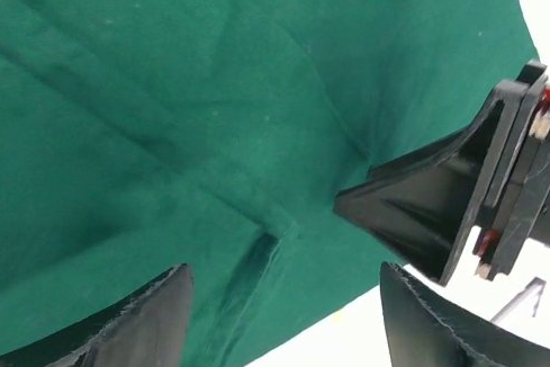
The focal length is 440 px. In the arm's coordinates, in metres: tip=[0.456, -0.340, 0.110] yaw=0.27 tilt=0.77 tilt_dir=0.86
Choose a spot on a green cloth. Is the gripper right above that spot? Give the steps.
Green cloth: at (170, 90)
Going straight down, the gripper lands at: (183, 189)
Error right in the image ≈ 0.001 m
Error up in the image ≈ 0.045 m
Image right, in the arm's axes = (cos(yaw), sin(yaw)) = (cos(0.27), sin(0.27)) = (0.964, 0.267)
Image up, in the arm's axes = (-sin(yaw), cos(yaw)) = (-0.267, 0.964)
Move = error right × image right + error up × image up = 0.001 × (0.964, 0.267) + 0.045 × (-0.267, 0.964) = (-0.011, 0.044) m
Goal = tip + move = (0.456, -0.340) + (-0.011, 0.044) = (0.445, -0.296) m
Distance to move = √((-0.011)² + 0.044²) = 0.045 m
Lined up (within 0.02 m)? 0.045 ≥ 0.02, so no
